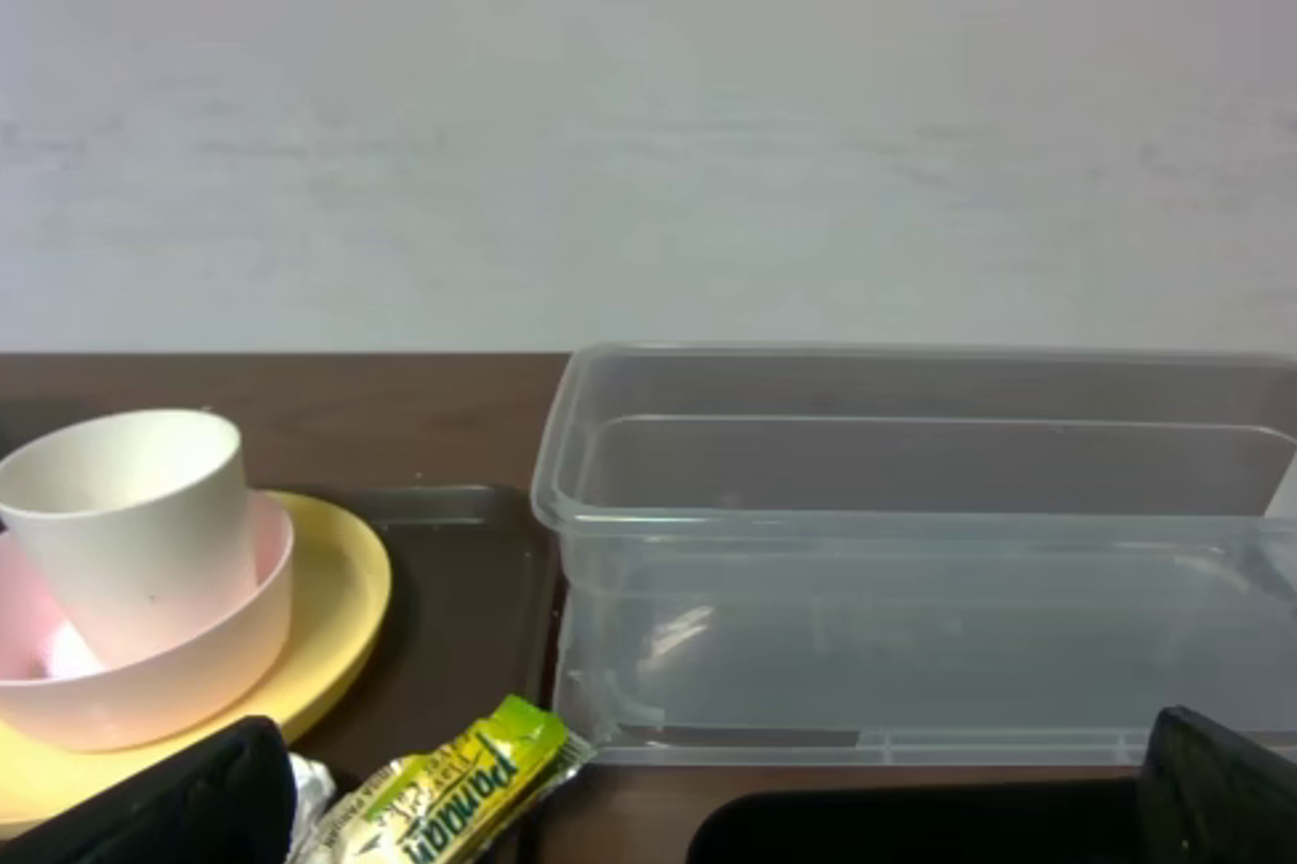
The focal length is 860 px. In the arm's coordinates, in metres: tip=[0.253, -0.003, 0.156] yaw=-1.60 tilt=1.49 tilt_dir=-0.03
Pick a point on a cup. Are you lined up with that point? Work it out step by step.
Cup: at (115, 519)
Where the gripper would land if lowered straight down: below the picture
Gap right in the picture ≈ -0.187 m
Gap up in the picture ≈ 0.162 m
Picture right, in the arm's axes = (cos(yaw), sin(yaw)) = (cos(-1.60), sin(-1.60)) = (-0.029, -1.000)
Picture up, in the arm's axes = (-sin(yaw), cos(yaw)) = (1.000, -0.029)
Move = gap right · picture right + gap up · picture up = -0.187 · (-0.029, -1.000) + 0.162 · (1.000, -0.029) = (0.167, 0.182) m
Target = tip + move = (0.253, -0.003) + (0.167, 0.182) = (0.420, 0.179) m
Length of the move = √(0.167² + 0.182²) = 0.247 m
Lined up (within 0.02 m)? 0.247 ≥ 0.02, so no
